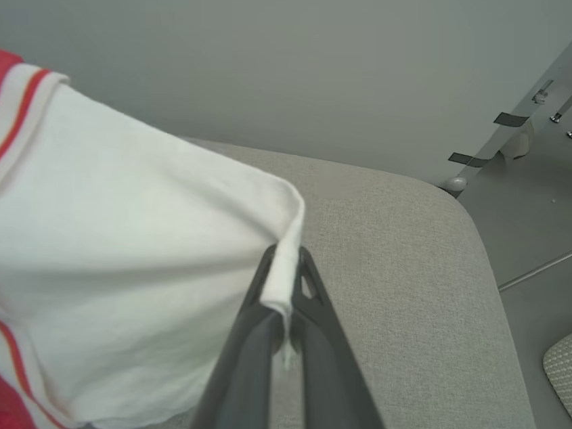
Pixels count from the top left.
Prompt: From the camera, how far is the spot at column 284, row 407?
Response: 234mm.

Prompt: How far is the spot at column 346, row 0 away from the spot at column 472, row 103?
Response: 251mm.

Prompt: Find the difference in distance from the camera, the spot at column 314, row 147 versus the spot at column 456, row 30.
Response: 194mm.

Prompt: Which of the spot at column 472, row 103 and the spot at column 246, row 130 is the camera farther from?
Response: The spot at column 246, row 130.

